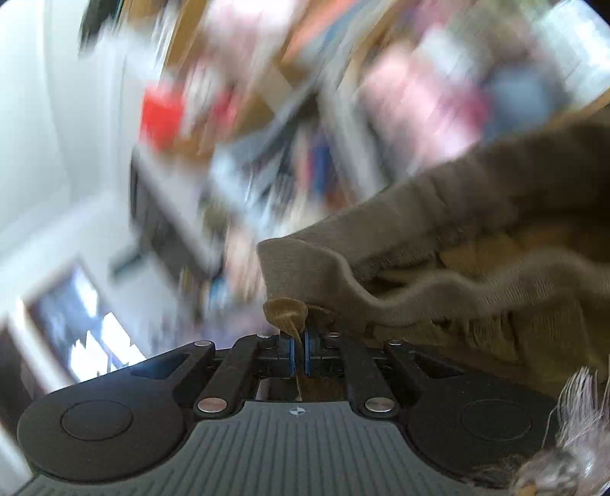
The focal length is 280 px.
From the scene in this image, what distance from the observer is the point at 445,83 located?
25.4 centimetres

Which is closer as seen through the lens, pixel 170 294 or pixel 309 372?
pixel 309 372

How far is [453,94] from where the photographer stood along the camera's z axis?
254 mm

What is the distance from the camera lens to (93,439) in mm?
36

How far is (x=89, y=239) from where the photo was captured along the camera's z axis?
2.42m

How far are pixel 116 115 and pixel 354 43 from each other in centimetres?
243.8

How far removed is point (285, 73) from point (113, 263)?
2815 mm

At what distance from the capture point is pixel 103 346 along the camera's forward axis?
2229mm

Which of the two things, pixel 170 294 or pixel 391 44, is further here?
pixel 170 294

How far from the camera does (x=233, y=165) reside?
0.59 meters

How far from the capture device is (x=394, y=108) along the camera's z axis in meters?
0.29

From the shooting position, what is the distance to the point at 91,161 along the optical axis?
2.25 m

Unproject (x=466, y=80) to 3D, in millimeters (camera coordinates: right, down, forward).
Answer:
(195, -198, 238)

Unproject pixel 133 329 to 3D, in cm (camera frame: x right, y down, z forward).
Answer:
(-160.5, 74.2, 239.6)

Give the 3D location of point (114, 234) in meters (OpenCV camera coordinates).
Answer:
(-1.926, -0.201, 2.557)

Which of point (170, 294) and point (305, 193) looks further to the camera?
point (170, 294)

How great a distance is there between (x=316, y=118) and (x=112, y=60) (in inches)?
86.09

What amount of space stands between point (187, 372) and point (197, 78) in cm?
62.7

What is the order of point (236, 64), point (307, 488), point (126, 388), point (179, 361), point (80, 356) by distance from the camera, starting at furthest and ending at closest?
point (80, 356)
point (236, 64)
point (179, 361)
point (126, 388)
point (307, 488)

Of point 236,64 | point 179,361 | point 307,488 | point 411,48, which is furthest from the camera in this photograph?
point 236,64

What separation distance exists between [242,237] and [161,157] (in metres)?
0.27

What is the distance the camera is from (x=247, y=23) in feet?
1.11

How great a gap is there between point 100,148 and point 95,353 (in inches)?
79.81
